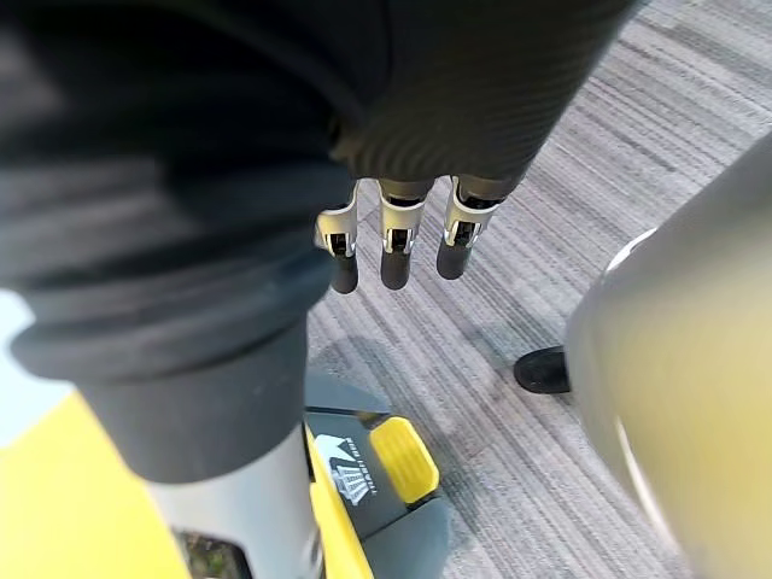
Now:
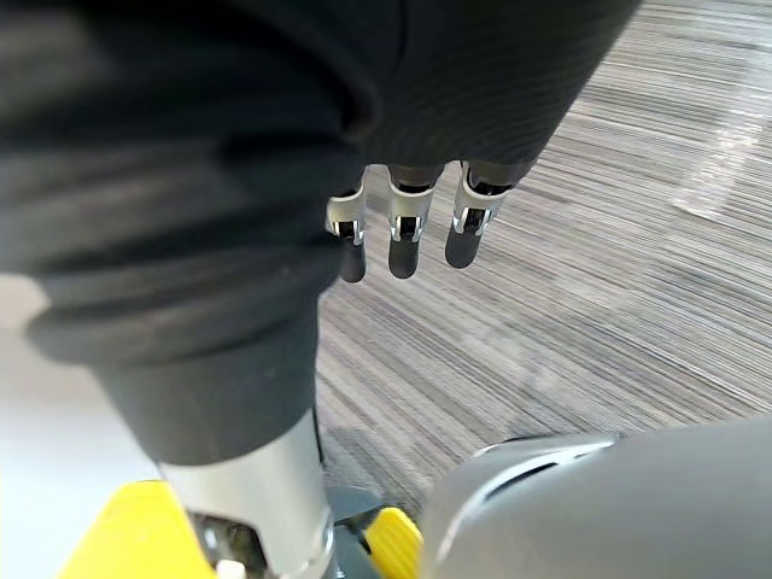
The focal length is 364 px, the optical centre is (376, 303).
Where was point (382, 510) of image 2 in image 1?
[391, 418]
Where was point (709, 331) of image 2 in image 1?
out of view
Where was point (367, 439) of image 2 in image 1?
[386, 353]
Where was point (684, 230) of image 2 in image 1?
out of view
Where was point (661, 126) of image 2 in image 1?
out of view
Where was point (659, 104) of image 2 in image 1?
out of view
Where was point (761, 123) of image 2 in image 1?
out of view
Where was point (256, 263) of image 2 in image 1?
on the gripper
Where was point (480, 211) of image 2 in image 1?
on the gripper
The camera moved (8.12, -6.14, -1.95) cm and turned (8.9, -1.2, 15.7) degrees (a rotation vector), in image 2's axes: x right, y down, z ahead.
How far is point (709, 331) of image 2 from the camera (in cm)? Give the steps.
In image 1: out of view, so can't triangulate
Estimated depth ≈ 46.1 cm
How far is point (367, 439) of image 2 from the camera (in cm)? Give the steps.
In image 1: (386, 353)
Lens distortion: small
With the camera's turn undone = (386, 353) rotated by (-8.9, 1.2, -15.7) degrees = (416, 406)
Shift in x = 416 - 367 = 49 px
Pixels from centre = 416 - 376 = 40 px
Depth = (focal length × move right - pixels from centre × move ahead) / shift = (364 × 8.12 - 40 × (-1.95)) / 49 = (2955.68 - (-78)) / 49 = 3033.68 / 49 = 61.9 cm
